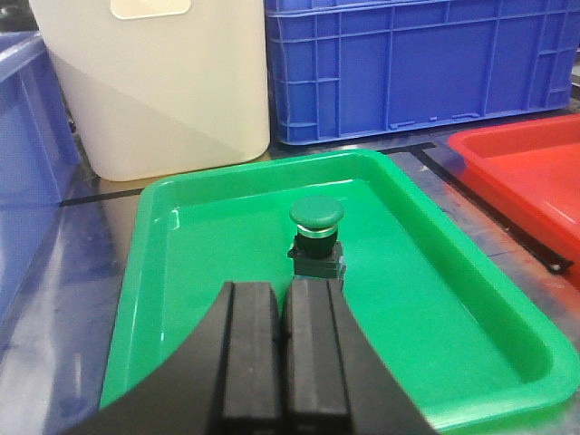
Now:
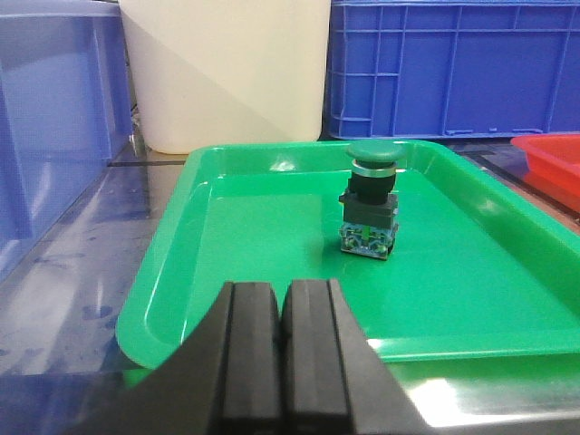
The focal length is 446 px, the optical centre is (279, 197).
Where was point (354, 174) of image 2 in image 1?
[300, 235]
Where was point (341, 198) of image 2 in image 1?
[290, 253]
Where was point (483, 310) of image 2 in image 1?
[423, 353]
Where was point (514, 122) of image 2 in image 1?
[452, 109]
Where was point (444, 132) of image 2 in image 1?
[388, 127]
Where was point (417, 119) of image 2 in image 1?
[361, 117]
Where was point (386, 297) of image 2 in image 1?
hidden
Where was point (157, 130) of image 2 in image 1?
[104, 161]
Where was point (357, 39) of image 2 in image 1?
[295, 48]
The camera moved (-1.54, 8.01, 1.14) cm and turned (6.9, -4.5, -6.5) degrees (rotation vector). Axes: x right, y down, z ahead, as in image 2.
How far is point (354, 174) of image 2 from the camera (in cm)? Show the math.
In image 1: (300, 235)
Lens distortion: small
With the camera's turn undone = (300, 235) rotated by (-6.9, 4.5, 6.5) degrees = (328, 294)
Parallax in y = 294 - 174 = 120 px
Pixels from centre = 294 - 197 = 97 px
Depth = (focal length * move down - pixels from centre * move ahead) / parallax = (446 * 8.01 - 97 * 1.14) / 120 = (3572.46 - 110.58) / 120 = 3461.88 / 120 = 28.8 cm
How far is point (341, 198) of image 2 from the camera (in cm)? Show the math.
In image 1: (290, 253)
Lens distortion: small
With the camera's turn undone = (290, 253) rotated by (-6.9, 4.5, 6.5) degrees = (316, 312)
Parallax in y = 312 - 198 = 114 px
Pixels from centre = 312 - 197 = 115 px
Depth = (focal length * move down - pixels from centre * move ahead) / parallax = (446 * 8.01 - 115 * 1.14) / 114 = (3572.46 - 131.1) / 114 = 3441.36 / 114 = 30.2 cm
